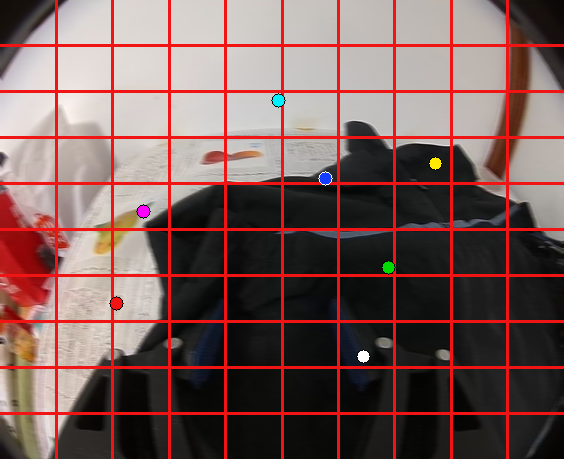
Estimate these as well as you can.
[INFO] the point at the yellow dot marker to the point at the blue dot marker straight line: 0.186 m
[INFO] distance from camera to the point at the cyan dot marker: 0.298 m
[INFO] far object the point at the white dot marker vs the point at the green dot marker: the point at the green dot marker
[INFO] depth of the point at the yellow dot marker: 0.227 m
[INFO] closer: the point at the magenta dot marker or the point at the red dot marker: the point at the red dot marker
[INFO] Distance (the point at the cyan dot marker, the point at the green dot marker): 0.307 m
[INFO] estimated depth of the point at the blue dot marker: 0.191 m
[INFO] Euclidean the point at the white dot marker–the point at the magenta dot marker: 0.221 m
